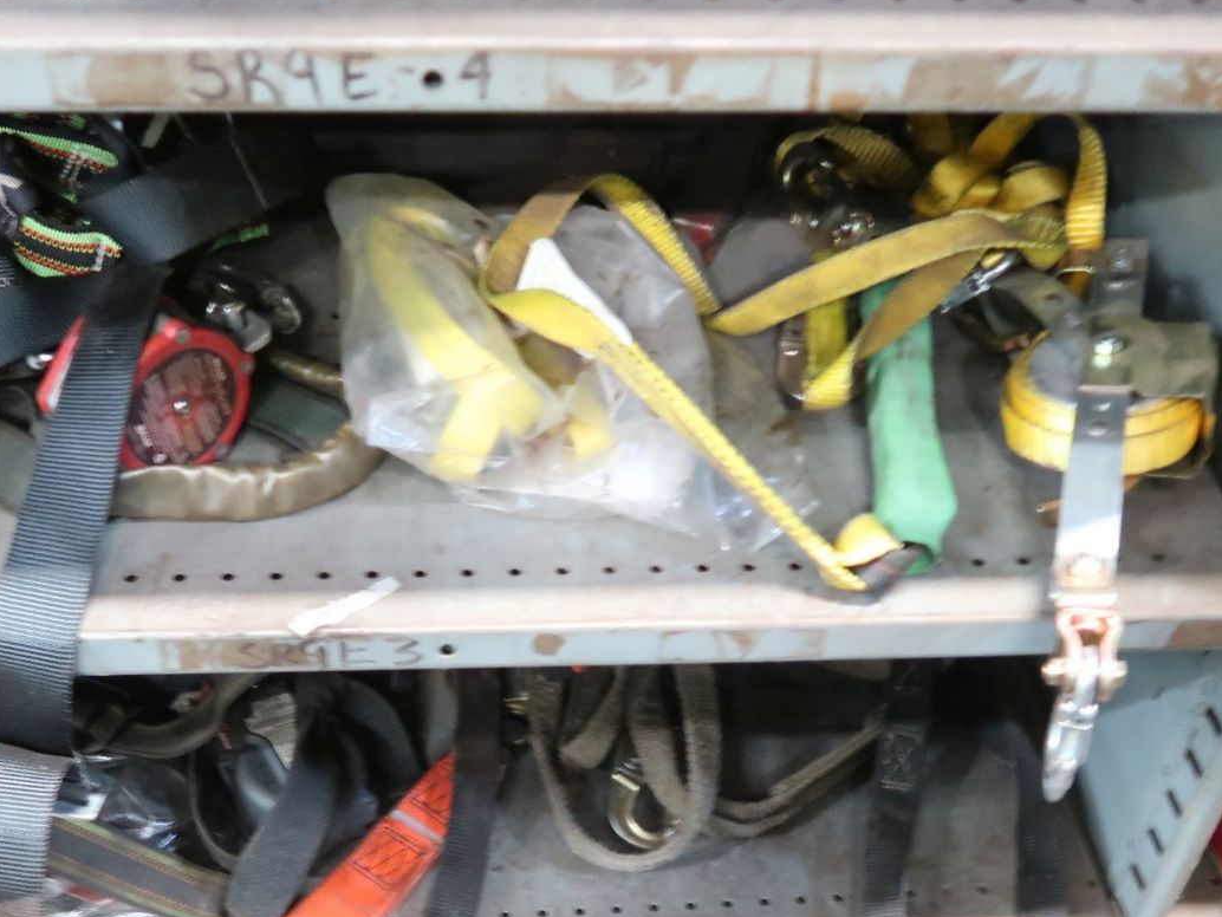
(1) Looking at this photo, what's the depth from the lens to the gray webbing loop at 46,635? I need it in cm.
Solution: Estimated at 105.1 cm.
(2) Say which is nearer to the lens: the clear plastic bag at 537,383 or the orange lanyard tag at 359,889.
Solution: The clear plastic bag is the nearer one.
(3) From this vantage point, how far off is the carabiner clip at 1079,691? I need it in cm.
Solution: Roughly 103.7 cm from the viewpoint.
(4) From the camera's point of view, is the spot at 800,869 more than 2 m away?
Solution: No
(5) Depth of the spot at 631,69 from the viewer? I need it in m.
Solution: About 0.876 m.
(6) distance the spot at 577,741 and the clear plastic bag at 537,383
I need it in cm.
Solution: Close to 32.4 cm.
